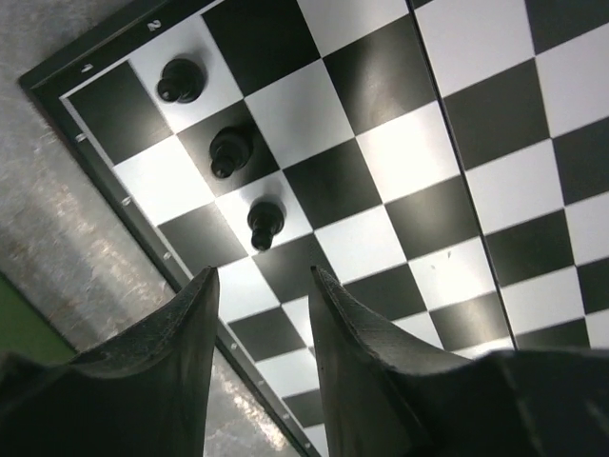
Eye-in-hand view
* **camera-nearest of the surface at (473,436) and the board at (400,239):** The surface at (473,436)
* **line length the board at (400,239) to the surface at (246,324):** 87 millimetres
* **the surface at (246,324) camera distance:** 208 millimetres
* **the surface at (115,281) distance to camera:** 216 millimetres
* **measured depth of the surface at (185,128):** 157 millimetres
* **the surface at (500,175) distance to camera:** 167 millimetres
